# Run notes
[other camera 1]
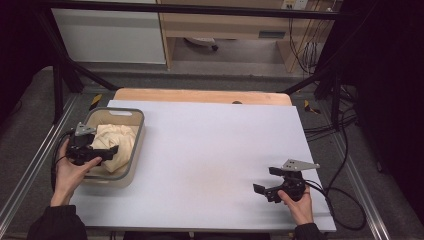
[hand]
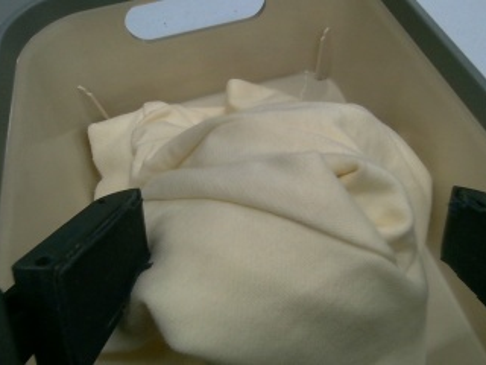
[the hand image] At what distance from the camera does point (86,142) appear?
21.2 cm
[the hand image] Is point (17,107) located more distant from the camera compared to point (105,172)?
No
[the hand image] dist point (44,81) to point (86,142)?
4.5 cm
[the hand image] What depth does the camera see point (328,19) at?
20.8 cm
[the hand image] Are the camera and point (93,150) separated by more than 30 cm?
No
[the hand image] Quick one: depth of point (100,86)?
21.1 cm
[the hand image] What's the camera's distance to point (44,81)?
17.7 cm
